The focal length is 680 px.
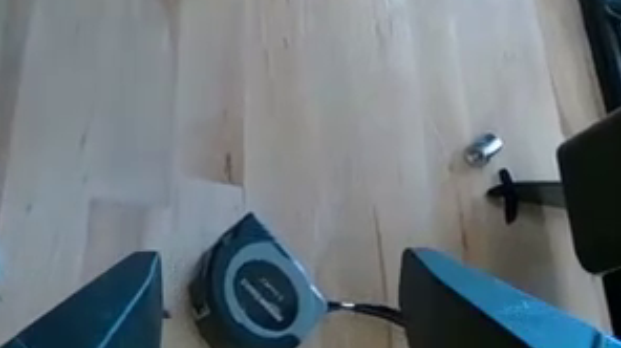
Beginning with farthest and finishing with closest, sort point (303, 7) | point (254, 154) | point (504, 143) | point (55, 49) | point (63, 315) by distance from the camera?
point (504, 143)
point (303, 7)
point (254, 154)
point (55, 49)
point (63, 315)

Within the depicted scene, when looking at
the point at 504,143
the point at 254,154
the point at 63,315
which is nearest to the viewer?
the point at 63,315

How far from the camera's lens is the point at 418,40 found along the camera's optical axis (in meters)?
0.505

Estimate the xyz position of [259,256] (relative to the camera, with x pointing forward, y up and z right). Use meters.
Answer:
(0.342, -0.042, -0.027)

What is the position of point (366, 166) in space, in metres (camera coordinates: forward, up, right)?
(0.439, 0.005, 0.033)

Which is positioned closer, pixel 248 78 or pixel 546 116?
pixel 248 78

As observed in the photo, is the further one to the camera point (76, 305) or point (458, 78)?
point (458, 78)

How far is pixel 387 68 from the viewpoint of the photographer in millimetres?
480

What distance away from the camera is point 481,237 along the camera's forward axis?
18.23 inches

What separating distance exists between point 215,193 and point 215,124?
0.044 meters

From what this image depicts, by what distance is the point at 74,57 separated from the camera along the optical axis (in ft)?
1.208

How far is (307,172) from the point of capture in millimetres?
416

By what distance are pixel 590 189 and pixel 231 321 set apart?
20.7 cm

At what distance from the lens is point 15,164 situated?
1.086 ft

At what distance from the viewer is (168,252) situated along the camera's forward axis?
35.4 cm

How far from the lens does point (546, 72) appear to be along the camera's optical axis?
1.840ft

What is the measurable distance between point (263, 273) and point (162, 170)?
83 mm

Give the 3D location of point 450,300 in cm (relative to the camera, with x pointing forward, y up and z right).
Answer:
(9.0, -1.6, 1.7)

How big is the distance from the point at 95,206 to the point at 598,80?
434 mm

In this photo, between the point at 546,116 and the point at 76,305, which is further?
the point at 546,116

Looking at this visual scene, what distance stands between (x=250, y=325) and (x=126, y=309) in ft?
0.823

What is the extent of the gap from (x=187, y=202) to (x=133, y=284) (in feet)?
0.933

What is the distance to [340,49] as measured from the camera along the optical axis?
0.467 m
